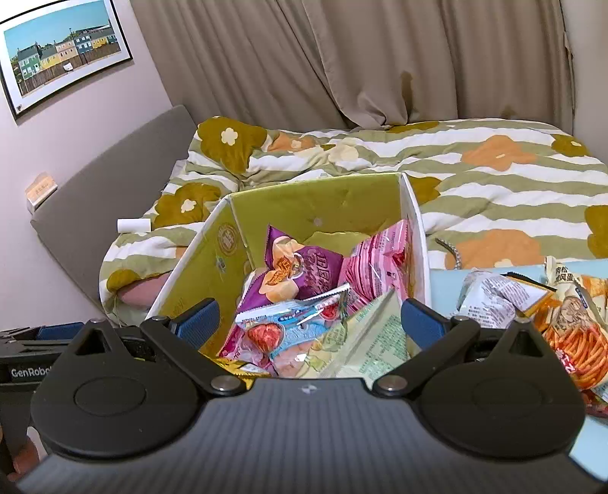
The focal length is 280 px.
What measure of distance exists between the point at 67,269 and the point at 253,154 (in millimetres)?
894

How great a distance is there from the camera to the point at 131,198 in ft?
3.396

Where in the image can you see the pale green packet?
(364,342)

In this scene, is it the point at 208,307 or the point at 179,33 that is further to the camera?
the point at 179,33

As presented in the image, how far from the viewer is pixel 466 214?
623 mm

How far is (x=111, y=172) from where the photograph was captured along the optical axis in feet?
3.142

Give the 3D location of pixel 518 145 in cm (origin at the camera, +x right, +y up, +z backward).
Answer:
(73.4, 31.3, -74.6)

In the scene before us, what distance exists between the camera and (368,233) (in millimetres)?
370

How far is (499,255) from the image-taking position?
0.511m

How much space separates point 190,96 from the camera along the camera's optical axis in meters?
1.359

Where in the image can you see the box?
(416, 228)

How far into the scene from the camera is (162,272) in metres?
0.735

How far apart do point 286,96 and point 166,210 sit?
818 millimetres

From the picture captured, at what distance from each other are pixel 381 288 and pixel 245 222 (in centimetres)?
21.6

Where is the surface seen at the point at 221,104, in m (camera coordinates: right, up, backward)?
(-0.476, 0.718, -1.377)

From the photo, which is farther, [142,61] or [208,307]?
[142,61]

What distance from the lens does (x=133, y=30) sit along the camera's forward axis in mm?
1025

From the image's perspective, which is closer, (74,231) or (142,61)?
(74,231)

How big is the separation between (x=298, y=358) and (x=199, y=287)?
15.4 cm
